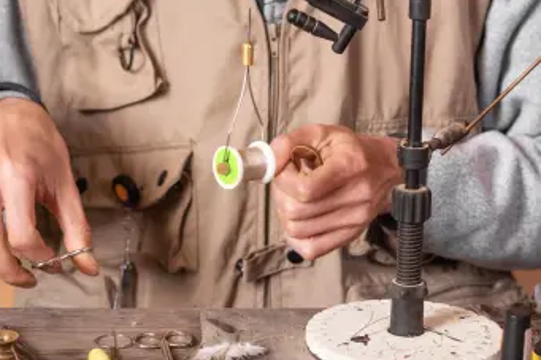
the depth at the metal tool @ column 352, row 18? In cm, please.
approx. 121.8 cm
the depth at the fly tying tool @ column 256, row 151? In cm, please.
approx. 128.4 cm
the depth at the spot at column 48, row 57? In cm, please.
approx. 163.4 cm
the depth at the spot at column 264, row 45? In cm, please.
approx. 154.4 cm
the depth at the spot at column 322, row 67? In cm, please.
approx. 156.3 cm
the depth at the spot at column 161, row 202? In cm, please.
approx. 161.3 cm
